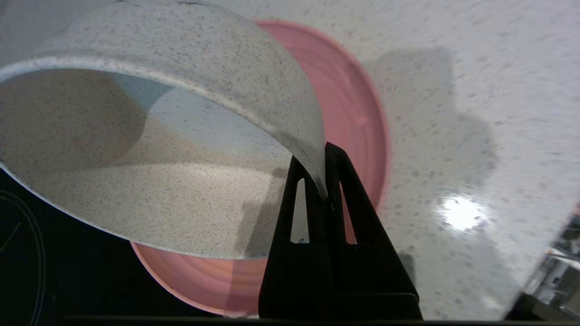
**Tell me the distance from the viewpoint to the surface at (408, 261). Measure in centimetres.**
18.1 centimetres.

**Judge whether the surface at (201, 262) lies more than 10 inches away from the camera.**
Nope.

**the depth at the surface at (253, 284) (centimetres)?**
20.1 centimetres.

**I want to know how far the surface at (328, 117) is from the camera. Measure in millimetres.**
210 millimetres.

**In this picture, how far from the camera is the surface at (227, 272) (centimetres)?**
21.1 centimetres.

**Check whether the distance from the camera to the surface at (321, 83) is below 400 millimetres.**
Yep.

